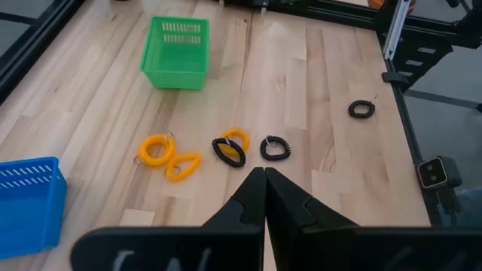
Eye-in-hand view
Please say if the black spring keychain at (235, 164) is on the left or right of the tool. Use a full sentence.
To center on the black spring keychain at (235, 164), the arm must translate left.
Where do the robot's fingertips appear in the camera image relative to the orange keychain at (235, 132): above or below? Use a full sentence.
In the camera image, the robot's fingertips are below the orange keychain at (235, 132).
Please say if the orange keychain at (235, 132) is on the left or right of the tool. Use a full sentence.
To center on the orange keychain at (235, 132), the arm must translate left.
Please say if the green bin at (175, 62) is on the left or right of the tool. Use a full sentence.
To center on the green bin at (175, 62), the arm must translate left.
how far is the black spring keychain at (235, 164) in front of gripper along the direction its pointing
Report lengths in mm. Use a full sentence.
The black spring keychain at (235, 164) lies ahead of the gripper tips, along the gripper axis, by 257 mm.
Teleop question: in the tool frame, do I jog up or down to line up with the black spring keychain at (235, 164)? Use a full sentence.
For pointing at the black spring keychain at (235, 164), the required vertical shift in the gripper's own frame is down.
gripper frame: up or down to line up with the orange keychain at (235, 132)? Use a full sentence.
To aim directly at the orange keychain at (235, 132), the end effector must shift, in its own frame, down.
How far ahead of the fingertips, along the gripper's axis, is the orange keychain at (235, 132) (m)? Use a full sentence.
Only counting the approach direction, the orange keychain at (235, 132) is forward of the fingertip plane by 0.306 m.
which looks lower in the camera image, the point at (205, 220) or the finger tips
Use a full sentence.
The point at (205, 220) is lower in the camera image.
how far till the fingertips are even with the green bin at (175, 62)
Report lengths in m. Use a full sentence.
In the pointing direction, the distance still to close between the jaws and the green bin at (175, 62) is 0.420 m.
